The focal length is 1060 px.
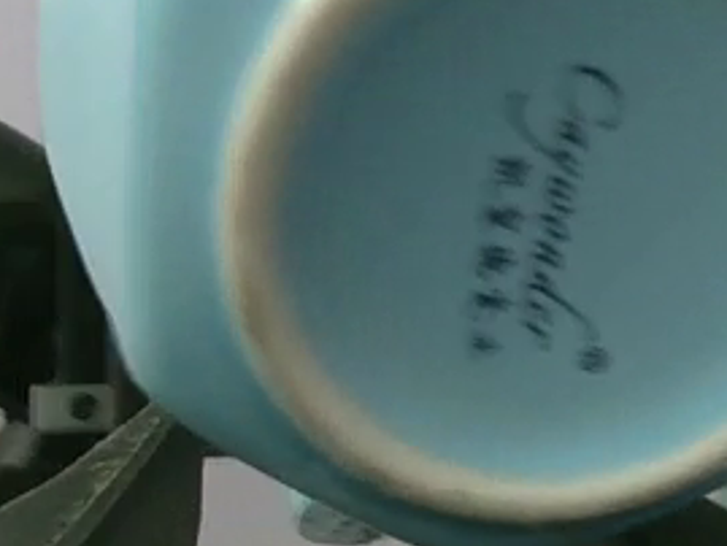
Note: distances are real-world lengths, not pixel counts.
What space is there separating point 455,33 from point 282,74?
0.040 ft

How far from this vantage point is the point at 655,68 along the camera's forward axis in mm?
76

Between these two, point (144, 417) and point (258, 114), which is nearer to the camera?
point (258, 114)

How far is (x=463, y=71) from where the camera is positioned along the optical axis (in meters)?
0.07

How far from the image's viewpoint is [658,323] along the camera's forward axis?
8.5cm

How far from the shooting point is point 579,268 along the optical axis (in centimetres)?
8.3

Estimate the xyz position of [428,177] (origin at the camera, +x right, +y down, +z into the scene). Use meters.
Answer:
(0.005, -0.007, 0.077)

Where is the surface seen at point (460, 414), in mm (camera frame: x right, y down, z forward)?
(8, 11, 84)

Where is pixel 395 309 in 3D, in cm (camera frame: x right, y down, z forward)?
(0.3, 0.3, 8.1)

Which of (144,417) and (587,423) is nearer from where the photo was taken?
(587,423)

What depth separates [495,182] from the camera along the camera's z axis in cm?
7.9

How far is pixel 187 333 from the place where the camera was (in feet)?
0.26

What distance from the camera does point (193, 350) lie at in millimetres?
79

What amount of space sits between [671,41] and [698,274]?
20 mm

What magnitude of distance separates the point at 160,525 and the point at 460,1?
0.281 feet

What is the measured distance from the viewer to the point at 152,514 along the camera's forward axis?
5.05 inches

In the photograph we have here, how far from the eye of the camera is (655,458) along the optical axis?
0.09 metres

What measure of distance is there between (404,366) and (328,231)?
1.3 centimetres

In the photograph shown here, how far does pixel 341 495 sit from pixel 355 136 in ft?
0.10
